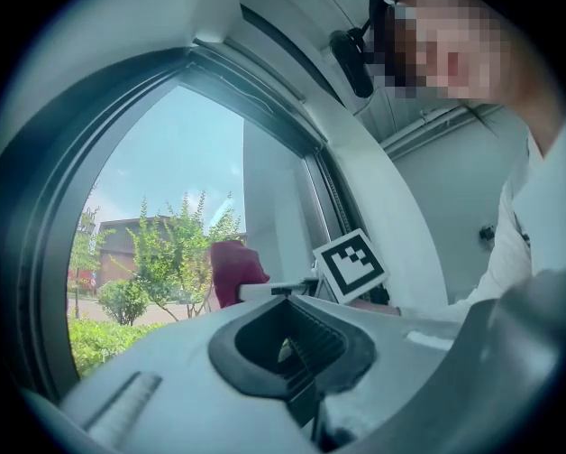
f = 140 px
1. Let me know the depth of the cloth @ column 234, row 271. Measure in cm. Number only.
18.9
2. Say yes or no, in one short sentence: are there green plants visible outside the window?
Yes, there are green plants outside the window.
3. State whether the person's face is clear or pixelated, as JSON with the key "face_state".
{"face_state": "pixelated"}
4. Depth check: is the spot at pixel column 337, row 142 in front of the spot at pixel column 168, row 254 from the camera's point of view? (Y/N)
Y
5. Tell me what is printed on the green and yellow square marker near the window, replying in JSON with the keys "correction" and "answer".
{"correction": "The square marker is black and white, not green and yellow.", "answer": "A blocky pattern of squares inside a dark border"}
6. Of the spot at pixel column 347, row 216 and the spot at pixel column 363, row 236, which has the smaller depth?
spot at pixel column 363, row 236
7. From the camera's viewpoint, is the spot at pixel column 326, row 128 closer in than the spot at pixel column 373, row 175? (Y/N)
N
